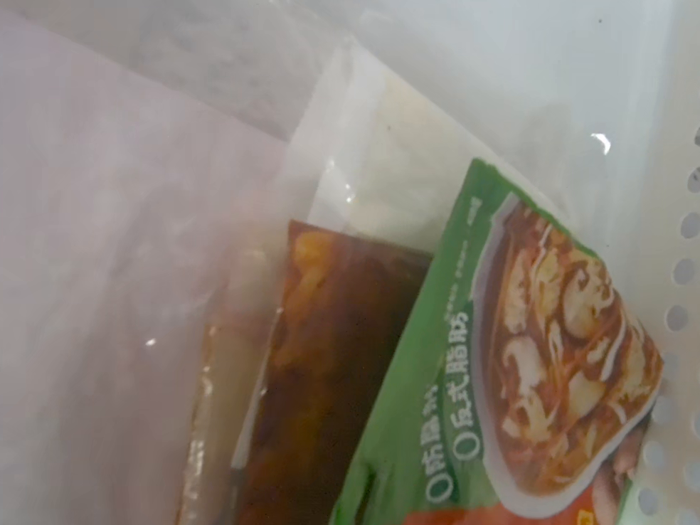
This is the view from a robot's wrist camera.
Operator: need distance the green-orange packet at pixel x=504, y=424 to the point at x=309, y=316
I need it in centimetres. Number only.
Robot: 5.0
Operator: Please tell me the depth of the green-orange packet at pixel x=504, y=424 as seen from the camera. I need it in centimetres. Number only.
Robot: 10.5
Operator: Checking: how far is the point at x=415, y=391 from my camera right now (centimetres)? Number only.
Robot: 9.1
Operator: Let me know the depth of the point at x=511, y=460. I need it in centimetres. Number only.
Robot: 10.7
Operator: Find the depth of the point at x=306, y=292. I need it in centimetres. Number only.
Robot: 10.3
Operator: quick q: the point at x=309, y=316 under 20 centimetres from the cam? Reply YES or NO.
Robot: YES.
